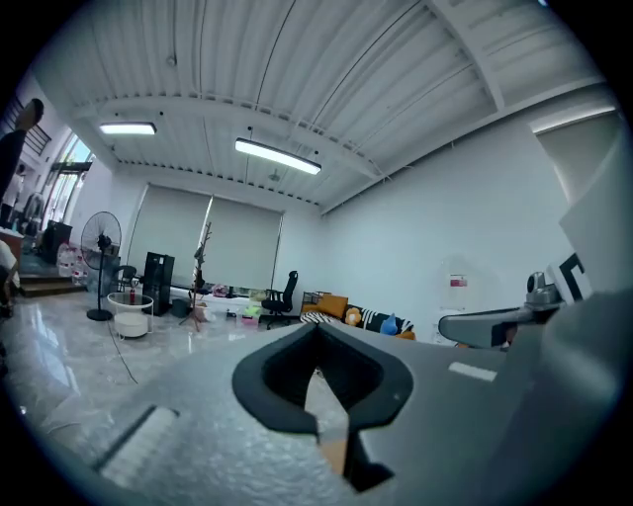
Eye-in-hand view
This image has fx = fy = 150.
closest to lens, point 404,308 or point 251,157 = point 404,308
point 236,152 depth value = 7 ft
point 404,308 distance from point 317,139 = 8 ft
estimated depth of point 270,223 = 11 ft
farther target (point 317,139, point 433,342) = point 317,139
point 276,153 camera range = 5 ft
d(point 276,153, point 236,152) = 4 ft
